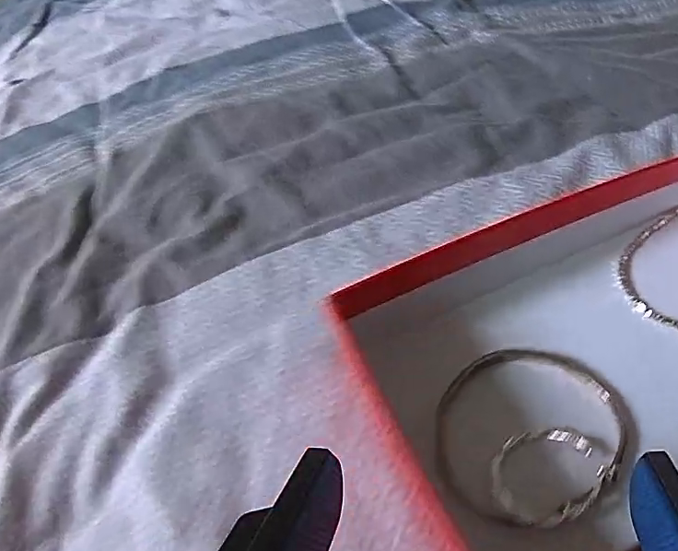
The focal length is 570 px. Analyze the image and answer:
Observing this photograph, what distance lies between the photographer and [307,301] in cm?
24.7

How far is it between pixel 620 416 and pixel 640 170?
4.19 inches

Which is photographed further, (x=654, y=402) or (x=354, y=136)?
(x=354, y=136)

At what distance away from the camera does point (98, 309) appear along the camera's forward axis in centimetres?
26.6

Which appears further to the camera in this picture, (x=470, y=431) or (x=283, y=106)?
(x=283, y=106)

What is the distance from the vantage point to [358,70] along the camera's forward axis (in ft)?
1.27

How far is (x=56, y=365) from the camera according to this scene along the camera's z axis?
245mm

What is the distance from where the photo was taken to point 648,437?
0.590 ft

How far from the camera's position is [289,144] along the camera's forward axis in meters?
0.33

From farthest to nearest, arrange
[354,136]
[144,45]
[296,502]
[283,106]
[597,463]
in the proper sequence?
[144,45]
[283,106]
[354,136]
[597,463]
[296,502]

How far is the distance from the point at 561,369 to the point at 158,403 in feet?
0.54

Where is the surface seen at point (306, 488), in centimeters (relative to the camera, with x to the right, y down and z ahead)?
(-0.7, 3.8, 9.9)

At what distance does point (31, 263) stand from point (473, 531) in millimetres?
275

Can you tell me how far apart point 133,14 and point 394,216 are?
1.592 ft

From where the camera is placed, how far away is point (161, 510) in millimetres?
192

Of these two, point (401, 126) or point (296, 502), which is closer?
point (296, 502)

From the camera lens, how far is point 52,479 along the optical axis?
20.6 centimetres

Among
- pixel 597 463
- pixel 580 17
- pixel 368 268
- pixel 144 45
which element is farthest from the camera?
pixel 144 45

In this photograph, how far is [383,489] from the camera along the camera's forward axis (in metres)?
0.19

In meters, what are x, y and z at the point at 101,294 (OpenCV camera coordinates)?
(-0.122, 0.008, 0.272)

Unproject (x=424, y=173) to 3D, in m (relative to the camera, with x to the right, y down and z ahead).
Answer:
(0.043, -0.053, 0.292)

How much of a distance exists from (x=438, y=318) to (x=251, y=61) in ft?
0.96

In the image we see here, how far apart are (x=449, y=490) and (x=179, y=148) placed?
0.27 meters
